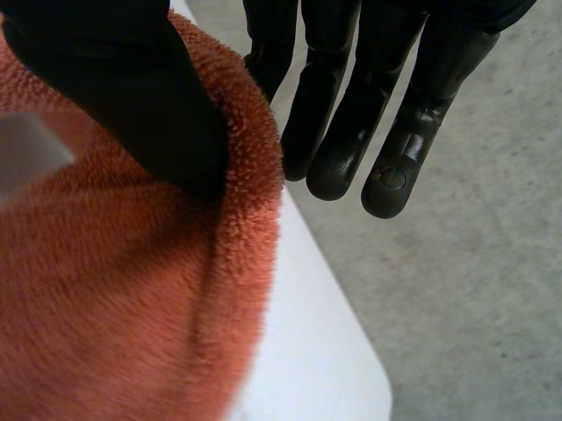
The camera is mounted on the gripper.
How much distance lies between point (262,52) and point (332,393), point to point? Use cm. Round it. Straight line: 48 cm.
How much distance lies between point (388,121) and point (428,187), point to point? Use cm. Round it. Straight line: 13 cm.
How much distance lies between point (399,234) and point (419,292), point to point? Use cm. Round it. Straight line: 11 cm.
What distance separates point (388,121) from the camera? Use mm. It's about 603 mm away.
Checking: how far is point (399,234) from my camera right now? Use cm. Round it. Roughly 63 cm from the viewpoint.
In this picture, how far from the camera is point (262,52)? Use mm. I'd estimate 134 mm.
